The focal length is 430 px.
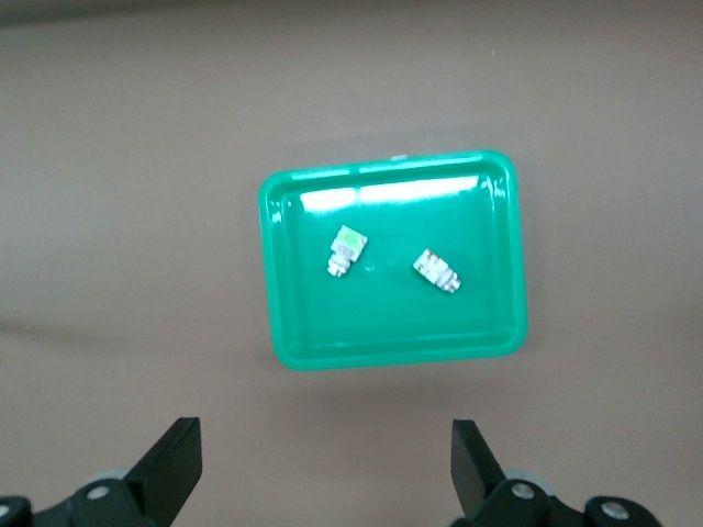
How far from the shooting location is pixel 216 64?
572 mm

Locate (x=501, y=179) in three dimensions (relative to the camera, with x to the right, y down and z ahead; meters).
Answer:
(0.187, -0.113, 0.541)

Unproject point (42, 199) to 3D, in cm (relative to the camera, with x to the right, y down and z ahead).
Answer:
(-45.0, -9.9, 60.7)

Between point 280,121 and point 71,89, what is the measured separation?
30.0 cm

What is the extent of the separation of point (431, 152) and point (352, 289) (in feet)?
0.693

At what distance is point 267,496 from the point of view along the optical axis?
62.3 centimetres

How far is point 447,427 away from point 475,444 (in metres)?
0.503

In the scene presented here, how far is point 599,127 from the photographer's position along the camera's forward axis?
544 millimetres

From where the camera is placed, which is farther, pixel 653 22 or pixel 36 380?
pixel 36 380

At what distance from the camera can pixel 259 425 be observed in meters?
0.614

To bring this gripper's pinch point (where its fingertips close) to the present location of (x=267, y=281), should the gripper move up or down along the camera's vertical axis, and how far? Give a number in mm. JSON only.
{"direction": "up", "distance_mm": 45}

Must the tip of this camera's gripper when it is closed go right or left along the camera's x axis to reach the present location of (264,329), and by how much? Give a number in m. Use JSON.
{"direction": "left", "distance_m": 0.118}

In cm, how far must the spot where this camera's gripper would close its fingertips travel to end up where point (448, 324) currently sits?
43.8

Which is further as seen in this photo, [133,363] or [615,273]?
[133,363]

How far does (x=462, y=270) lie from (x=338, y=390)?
0.240m

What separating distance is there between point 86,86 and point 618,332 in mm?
804

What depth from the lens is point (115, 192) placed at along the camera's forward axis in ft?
1.963

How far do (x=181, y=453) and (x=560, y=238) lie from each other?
1.794 ft

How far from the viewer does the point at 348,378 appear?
59.8 cm

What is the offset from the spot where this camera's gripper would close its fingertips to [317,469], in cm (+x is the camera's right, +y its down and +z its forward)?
(-4.3, 22.9, 45.0)

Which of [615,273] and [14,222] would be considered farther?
[14,222]

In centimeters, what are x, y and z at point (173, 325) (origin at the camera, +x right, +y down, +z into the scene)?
(-26.1, 8.2, 60.9)

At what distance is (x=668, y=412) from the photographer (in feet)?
1.870

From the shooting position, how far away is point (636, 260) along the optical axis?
55.6 cm

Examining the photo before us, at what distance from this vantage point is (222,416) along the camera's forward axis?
61.6cm
